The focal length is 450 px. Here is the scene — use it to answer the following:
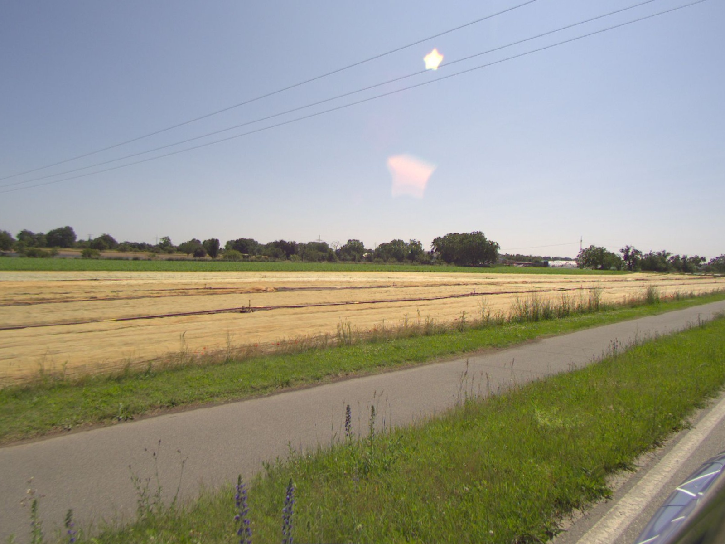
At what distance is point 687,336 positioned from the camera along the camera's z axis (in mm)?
10748

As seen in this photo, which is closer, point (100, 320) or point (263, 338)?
point (263, 338)

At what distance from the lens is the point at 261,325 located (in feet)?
45.0

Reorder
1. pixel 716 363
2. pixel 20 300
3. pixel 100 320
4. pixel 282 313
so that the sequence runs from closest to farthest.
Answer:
pixel 716 363 → pixel 100 320 → pixel 282 313 → pixel 20 300

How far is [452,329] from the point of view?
42.1 ft

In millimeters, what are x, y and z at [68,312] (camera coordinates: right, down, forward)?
(-12131, 1610, 17755)

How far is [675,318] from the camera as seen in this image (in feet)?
61.2

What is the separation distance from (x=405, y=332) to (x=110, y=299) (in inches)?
785

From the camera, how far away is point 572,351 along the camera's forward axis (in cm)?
1087

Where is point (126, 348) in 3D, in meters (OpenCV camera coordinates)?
(-5.25, 1.64, 9.67)

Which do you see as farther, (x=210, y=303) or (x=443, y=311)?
(x=210, y=303)

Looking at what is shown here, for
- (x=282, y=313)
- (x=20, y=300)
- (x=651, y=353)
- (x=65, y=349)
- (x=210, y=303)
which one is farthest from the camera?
(x=20, y=300)

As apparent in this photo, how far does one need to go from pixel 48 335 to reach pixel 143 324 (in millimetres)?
3018

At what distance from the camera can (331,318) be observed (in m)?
16.1

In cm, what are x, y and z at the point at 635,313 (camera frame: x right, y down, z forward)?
(1129, 164, 1961)

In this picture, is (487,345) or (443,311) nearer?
(487,345)

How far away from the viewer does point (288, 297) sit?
2622cm

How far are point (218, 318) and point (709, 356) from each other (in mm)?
14002

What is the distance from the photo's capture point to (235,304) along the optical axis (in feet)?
68.1

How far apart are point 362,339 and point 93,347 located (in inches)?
242

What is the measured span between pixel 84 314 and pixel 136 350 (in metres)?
9.90

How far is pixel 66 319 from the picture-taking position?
15288mm

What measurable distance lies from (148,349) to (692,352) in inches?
407
